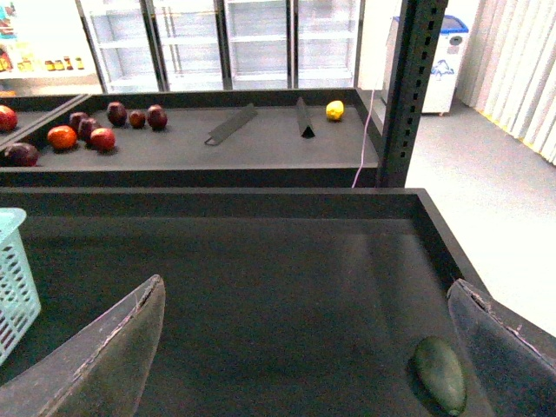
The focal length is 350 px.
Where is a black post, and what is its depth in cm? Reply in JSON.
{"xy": [421, 16], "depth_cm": 58.8}
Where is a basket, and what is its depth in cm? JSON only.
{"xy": [20, 304], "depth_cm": 52.3}
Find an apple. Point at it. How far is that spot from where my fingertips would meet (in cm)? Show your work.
Where the fingertips would meet: at (305, 290), depth ≈ 10.0 cm
Apple: at (116, 110), depth ≈ 128.6 cm
Ahead = object depth − fingertip depth = 128.6 − 10.0 = 118.6 cm
Right of the fingertips ≈ -61.1 cm
Down from the fingertips ≈ -40.4 cm
Total distance = √(ahead² + right² + down²) = √(118.6² + (-61.1)² + (-40.4)²) = 139.4 cm
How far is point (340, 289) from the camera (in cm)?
62.8
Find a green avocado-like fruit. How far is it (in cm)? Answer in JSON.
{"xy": [446, 378], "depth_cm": 44.0}
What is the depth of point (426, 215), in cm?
71.4
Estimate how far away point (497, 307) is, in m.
0.084
